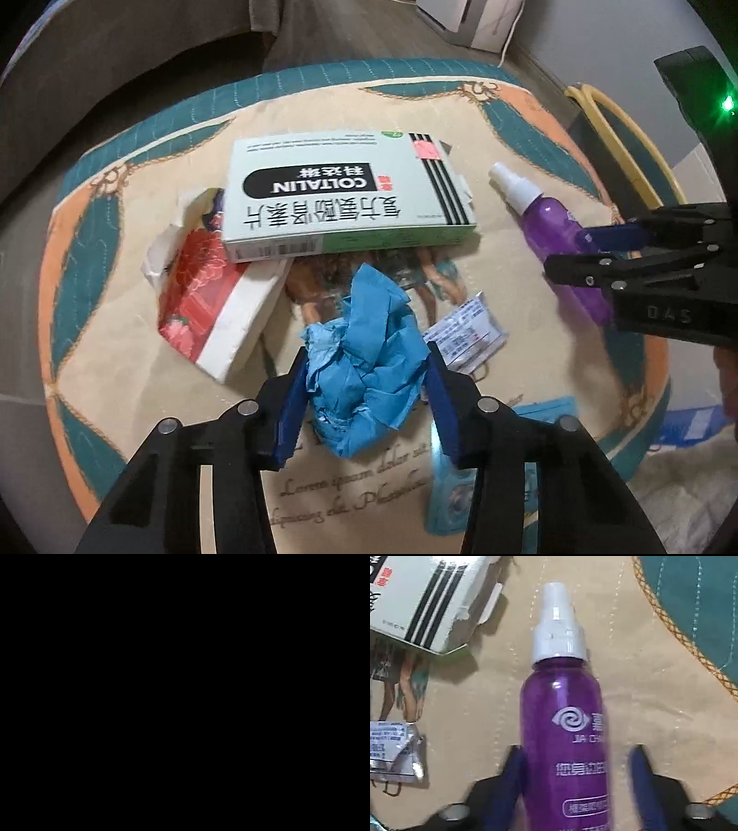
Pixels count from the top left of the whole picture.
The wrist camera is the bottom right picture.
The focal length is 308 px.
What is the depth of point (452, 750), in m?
0.133
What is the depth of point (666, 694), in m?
0.125
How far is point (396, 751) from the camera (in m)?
0.126
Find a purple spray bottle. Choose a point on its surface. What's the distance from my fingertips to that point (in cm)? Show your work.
Where the fingertips would meet: pixel (580, 765), depth ≈ 12.9 cm
Purple spray bottle: pixel (564, 754), depth ≈ 10.1 cm
Forward = object depth - fingertip depth = 10.1 - 12.9 = -2.8 cm
Right of the fingertips ≈ -0.5 cm
Down from the fingertips ≈ -1.2 cm
Total distance = √(forward² + right² + down²) = √((-2.8)² + (-0.5)² + (-1.2)²) = 3.1 cm
